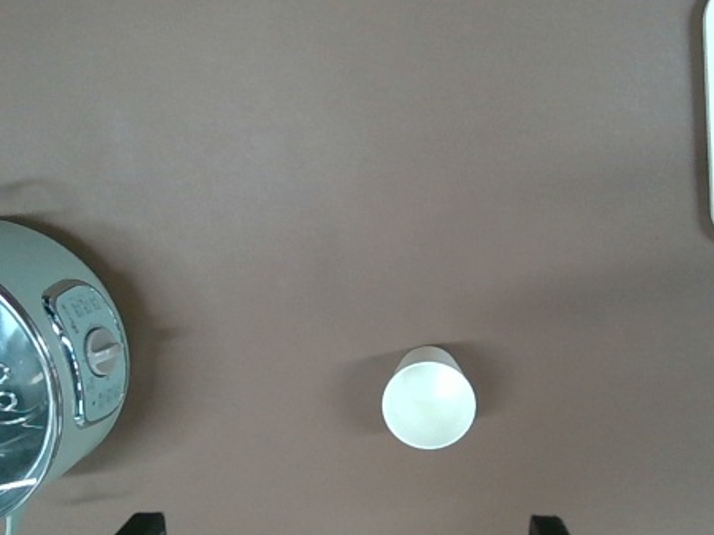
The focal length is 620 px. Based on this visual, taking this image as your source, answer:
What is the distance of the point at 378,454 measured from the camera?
59.8cm

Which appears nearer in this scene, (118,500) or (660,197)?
(660,197)

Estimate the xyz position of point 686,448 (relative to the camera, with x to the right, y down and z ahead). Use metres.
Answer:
(0.320, 0.175, 0.568)

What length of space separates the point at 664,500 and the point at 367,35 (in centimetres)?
52.2

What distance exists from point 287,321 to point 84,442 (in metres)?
0.205

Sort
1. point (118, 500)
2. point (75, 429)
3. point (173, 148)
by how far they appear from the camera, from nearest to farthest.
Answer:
point (75, 429) → point (173, 148) → point (118, 500)

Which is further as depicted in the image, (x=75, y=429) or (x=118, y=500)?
(x=118, y=500)

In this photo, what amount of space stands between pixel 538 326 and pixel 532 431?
0.345ft

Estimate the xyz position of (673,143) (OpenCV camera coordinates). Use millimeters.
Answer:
(275, -108, 530)

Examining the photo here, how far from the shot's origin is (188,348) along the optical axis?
0.598 metres

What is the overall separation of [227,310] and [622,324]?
0.371 m

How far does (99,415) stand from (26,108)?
0.283 meters

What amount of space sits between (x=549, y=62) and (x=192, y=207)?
1.114 feet

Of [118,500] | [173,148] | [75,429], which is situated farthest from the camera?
[118,500]

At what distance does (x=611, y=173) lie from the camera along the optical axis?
539 mm

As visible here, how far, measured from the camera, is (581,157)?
0.539 meters

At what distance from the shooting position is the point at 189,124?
56.5cm

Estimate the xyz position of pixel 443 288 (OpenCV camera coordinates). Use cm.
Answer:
(8.0, 2.0, 56.7)

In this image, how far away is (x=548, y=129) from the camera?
538 millimetres

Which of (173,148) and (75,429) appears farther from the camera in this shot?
(173,148)

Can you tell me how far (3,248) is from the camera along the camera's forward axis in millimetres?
508

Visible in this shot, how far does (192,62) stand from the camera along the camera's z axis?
55.7 cm

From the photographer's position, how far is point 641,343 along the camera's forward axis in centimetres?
55.8
